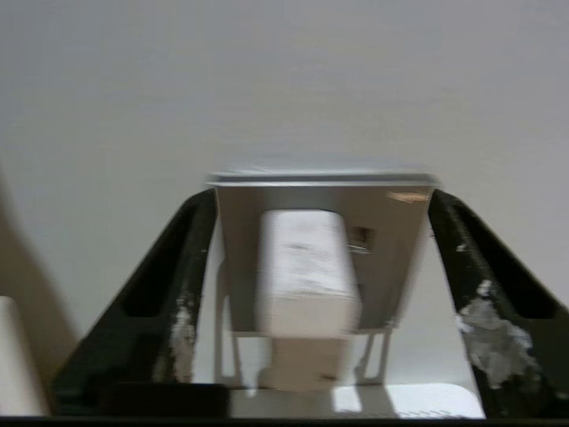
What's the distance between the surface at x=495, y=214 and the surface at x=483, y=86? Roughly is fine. 6cm.
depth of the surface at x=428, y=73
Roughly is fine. 13cm.
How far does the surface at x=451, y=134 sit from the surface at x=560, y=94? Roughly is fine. 4cm.
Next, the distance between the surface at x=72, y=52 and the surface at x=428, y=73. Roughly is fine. 12cm.
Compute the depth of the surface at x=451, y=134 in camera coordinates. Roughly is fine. 14cm.
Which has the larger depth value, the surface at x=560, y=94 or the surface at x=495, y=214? The surface at x=495, y=214.
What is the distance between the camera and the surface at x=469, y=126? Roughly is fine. 14cm.
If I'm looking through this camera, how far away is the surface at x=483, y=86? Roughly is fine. 13cm.
